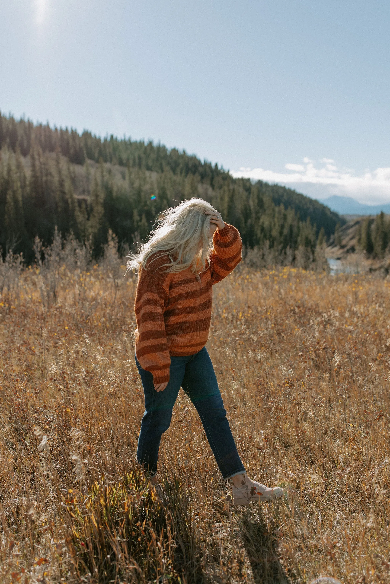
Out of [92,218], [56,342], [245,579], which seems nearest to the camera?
[245,579]

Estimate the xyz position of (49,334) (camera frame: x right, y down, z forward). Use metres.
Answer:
(-2.12, 0.62, 5.17)

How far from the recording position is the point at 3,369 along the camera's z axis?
4.04 meters

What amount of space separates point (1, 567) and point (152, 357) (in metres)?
1.22

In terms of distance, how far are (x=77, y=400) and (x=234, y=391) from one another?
1531 mm

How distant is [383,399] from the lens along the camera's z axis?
11.2 feet

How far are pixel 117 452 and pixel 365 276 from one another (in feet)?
33.9

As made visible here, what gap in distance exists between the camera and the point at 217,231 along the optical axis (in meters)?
2.61

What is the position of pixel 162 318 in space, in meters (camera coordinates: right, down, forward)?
(-0.19, 0.16, 2.14)

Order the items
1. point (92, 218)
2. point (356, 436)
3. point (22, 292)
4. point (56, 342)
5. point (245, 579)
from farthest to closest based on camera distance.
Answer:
point (92, 218)
point (22, 292)
point (56, 342)
point (356, 436)
point (245, 579)

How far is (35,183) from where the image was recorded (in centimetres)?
4681

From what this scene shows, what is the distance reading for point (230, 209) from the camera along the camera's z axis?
52500mm

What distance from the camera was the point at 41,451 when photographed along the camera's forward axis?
2.75 m

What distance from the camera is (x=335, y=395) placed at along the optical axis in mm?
3533

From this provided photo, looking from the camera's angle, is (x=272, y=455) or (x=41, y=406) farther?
(x=41, y=406)

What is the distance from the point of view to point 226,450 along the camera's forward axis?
2305mm

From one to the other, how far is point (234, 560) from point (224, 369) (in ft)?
7.95

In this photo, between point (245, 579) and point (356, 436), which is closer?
point (245, 579)

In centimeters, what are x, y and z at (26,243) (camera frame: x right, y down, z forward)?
(-1811, -526, 3834)

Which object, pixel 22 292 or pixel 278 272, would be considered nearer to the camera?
pixel 22 292

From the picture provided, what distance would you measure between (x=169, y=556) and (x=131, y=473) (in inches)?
22.7

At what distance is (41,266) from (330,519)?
24.5ft

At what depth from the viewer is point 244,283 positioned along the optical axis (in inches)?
371
